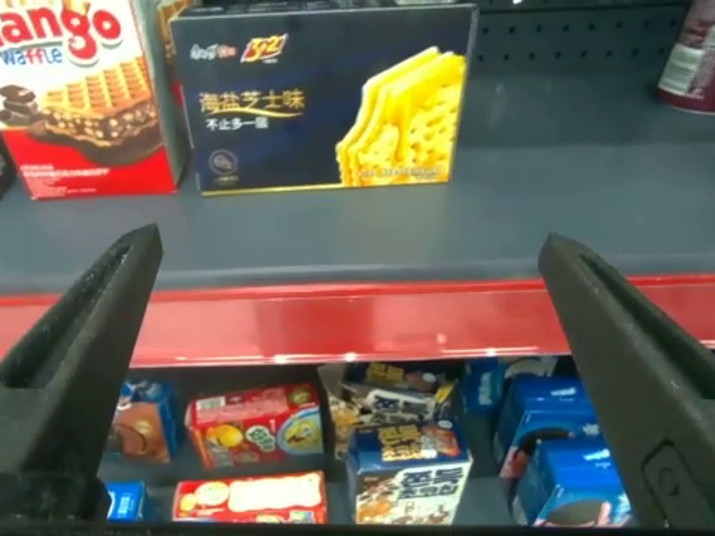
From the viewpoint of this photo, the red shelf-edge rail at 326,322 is 0.23 meters away.
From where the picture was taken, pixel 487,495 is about 0.52 meters away.
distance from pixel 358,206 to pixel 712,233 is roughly 0.19 meters
